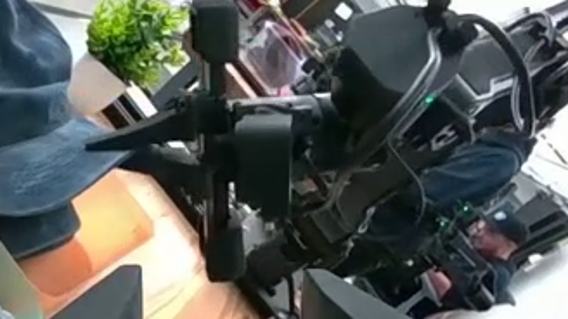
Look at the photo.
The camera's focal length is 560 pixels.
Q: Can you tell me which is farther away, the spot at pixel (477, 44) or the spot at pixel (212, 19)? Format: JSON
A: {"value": "spot at pixel (477, 44)"}
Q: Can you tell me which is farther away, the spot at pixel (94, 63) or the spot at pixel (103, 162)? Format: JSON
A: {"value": "spot at pixel (94, 63)"}
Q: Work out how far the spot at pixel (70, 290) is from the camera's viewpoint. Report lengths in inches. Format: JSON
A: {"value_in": 16.4}
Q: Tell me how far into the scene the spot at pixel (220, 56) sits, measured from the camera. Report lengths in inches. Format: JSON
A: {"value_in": 14.5}
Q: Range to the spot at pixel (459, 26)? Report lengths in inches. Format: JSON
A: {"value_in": 15.4}
